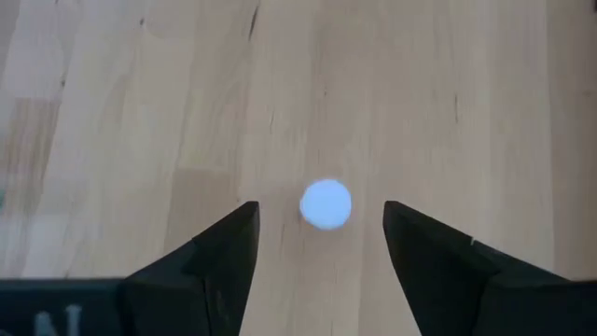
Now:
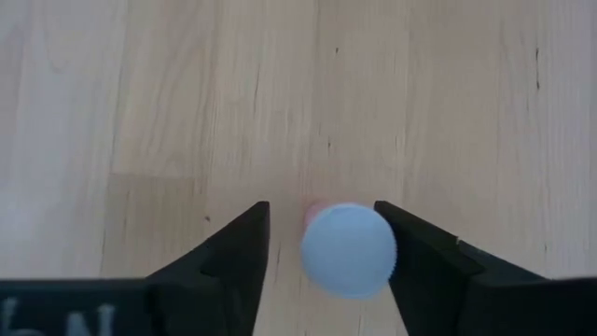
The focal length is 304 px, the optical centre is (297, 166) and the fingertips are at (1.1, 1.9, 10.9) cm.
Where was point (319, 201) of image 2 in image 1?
[311, 191]
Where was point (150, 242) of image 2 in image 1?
[199, 216]
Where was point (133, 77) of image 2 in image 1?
[194, 105]
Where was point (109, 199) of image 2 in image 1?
[174, 185]
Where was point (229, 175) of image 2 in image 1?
[253, 173]
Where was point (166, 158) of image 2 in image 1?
[213, 159]
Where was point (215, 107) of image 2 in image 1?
[246, 128]
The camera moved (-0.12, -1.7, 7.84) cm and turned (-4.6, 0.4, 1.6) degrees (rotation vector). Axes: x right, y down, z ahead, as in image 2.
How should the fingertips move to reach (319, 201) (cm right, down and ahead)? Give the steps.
Same point in image 1: (311, 191)
Lens distortion: small
Corrected for the turn = (311, 191) rotated by (4.6, -0.4, -1.6) degrees = (309, 166)
Disparity in y = 166 - 201 = -35 px
Pixels from centre = 166 - 166 = 0 px
Depth = (focal length · move down - pixels from centre · move ahead) / disparity = (304 · (-1.7) - 0 · 7.84) / (-35) = (-516.8 - 0) / (-35) = -516.8 / (-35) = 14.8 cm
Right of the camera = (x - centre x) · depth / focal length = (319 - 297) · 14.8 / 304 = 1.1 cm
Down from the camera = (y - centre y) · depth / focal length = (201 - 166) · 14.8 / 304 = 1.7 cm
From the fingertips = (right, down, depth) - fingertips = (1.1, 1.7, 14.8) - (1.1, 1.9, 10.9) = (0.0, -0.2, 3.9) cm
Would closing now pinch that exact spot? no
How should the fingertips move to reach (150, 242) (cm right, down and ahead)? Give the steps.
Same point in image 1: (199, 216)
Lens distortion: small
Corrected for the turn = (199, 216) rotated by (4.6, -0.4, -1.6) degrees = (199, 194)
Disparity in x = 199 - 150 = 49 px
Pixels from centre = 199 - 297 = -98 px
Depth = (focal length · move right - pixels from centre · move ahead) / disparity = (304 · (-0.12) - (-98) · 7.84) / 49 = (-36.48 - (-768.32)) / 49 = 731.84 / 49 = 14.9 cm
Right of the camera = (x - centre x) · depth / focal length = (150 - 297) · 14.9 / 304 = -7.2 cm
Down from the camera = (y - centre y) · depth / focal length = (242 - 166) · 14.9 / 304 = 3.7 cm
From the fingertips = (right, down, depth) - fingertips = (-7.2, 3.7, 14.9) - (1.1, 1.9, 10.9) = (-8.3, 1.8, 4.0) cm
Would closing now pinch that exact spot? no
